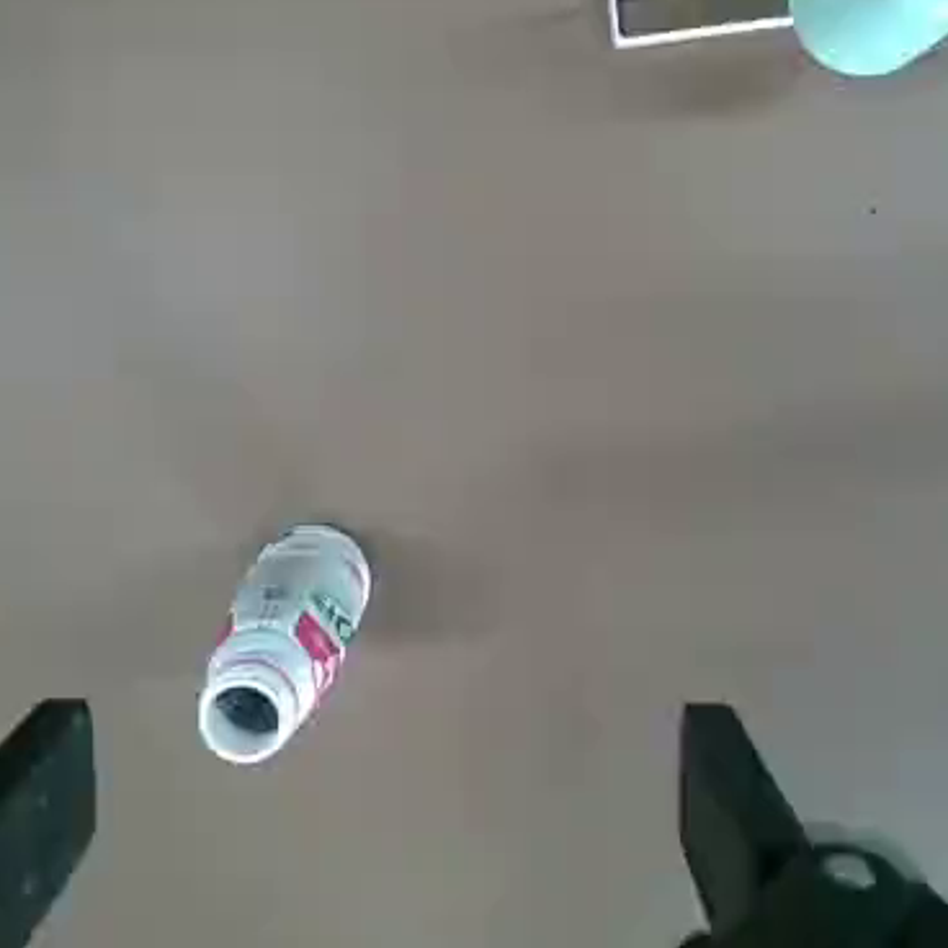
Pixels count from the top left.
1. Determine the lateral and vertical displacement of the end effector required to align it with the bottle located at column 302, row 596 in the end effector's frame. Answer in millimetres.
left 67; down 89
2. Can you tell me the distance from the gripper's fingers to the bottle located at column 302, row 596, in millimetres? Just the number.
336
